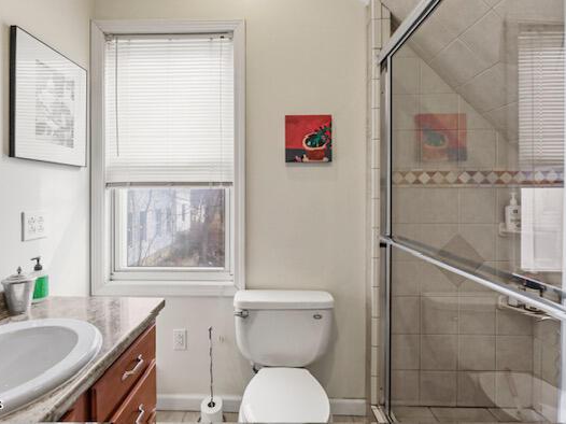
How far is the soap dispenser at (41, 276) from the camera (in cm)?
122.9
